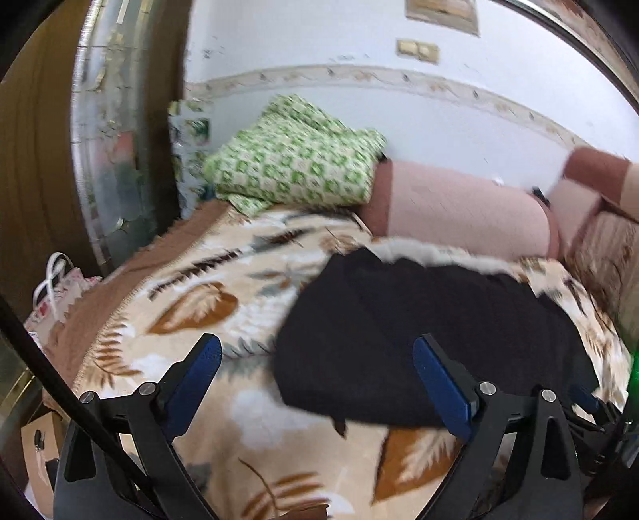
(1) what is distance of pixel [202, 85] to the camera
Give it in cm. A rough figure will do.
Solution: 86 centimetres
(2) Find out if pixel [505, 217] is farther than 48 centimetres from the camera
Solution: Yep
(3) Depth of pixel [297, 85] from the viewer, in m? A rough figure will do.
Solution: 0.81 metres
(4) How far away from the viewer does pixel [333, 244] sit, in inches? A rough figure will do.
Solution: 24 inches
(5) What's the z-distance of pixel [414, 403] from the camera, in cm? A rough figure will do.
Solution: 20 centimetres
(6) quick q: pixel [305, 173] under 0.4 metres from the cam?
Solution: Nope
